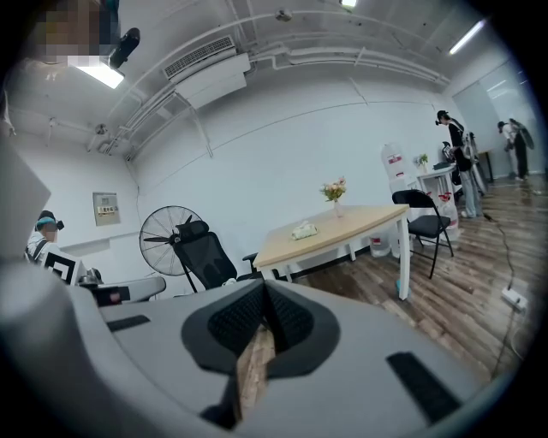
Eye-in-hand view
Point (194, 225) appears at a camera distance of 1.11 meters.
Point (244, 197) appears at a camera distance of 1.67 meters.
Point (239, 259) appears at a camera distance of 1.75 meters.
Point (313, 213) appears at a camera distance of 1.59 meters.
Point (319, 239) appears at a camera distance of 0.67 meters.
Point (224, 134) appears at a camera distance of 1.63 meters.
